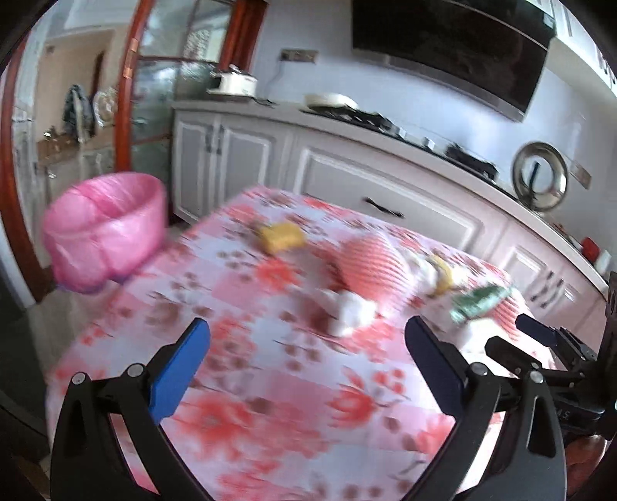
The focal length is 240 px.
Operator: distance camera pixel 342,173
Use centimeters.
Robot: About 70.6 cm.
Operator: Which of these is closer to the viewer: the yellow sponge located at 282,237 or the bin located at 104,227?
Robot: Going with the bin.
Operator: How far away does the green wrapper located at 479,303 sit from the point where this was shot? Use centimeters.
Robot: Its depth is about 25.5 cm.
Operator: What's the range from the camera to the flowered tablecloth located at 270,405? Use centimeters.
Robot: The depth is 18.3 cm.
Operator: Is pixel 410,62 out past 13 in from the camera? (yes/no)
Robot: Yes.
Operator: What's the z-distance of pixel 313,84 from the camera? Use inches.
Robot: About 43.6 in from the camera.
